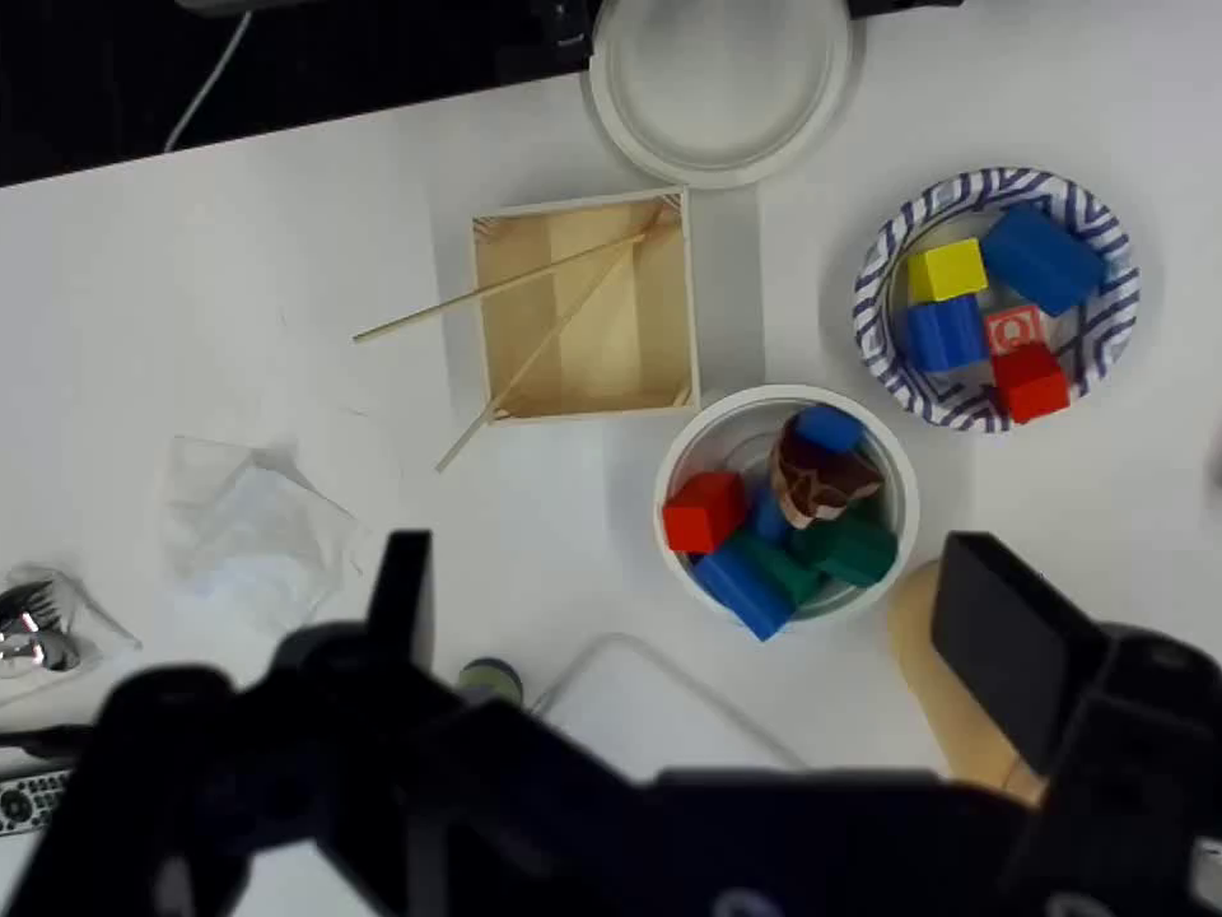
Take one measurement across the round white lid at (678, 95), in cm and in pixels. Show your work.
Real span ≈ 15.0 cm
Opposite edges: (588, 95), (844, 95)
Apparent span = 844 - 588 = 256 px
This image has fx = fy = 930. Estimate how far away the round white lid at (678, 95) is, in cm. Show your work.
Distance = focal length · real span / apparent span = 930 · 15.0 / 256 = 54.5 cm
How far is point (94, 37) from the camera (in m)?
1.455
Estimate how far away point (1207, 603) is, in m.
0.581
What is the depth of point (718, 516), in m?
0.565
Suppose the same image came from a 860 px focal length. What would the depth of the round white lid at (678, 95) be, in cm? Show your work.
Distance = focal length · real span / apparent span = 860 · 15.0 / 256 = 50.4 cm
